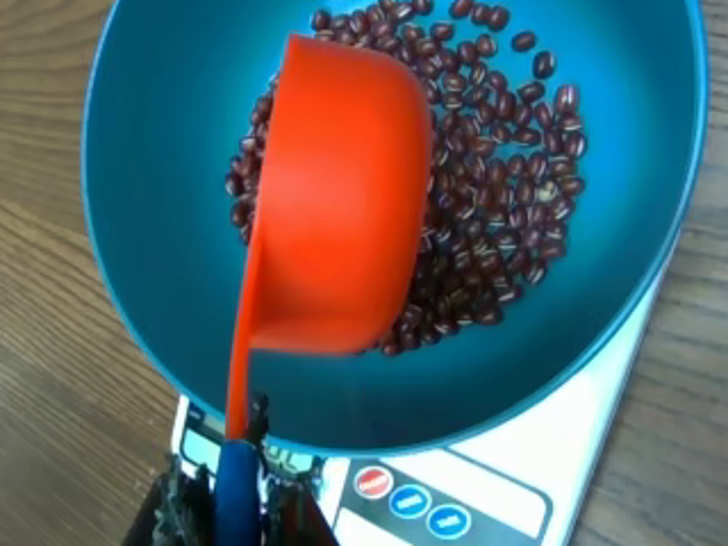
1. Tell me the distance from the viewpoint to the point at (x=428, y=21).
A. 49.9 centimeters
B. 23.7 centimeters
B
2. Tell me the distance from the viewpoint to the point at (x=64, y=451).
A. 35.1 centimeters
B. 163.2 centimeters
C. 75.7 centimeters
A
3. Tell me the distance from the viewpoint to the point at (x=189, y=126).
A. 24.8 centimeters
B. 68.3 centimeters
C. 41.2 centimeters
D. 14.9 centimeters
A
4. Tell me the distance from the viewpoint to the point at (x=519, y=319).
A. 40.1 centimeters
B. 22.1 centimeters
B
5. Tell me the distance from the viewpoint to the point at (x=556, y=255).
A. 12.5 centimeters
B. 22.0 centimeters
B
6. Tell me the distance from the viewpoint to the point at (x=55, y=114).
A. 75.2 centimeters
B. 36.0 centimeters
B
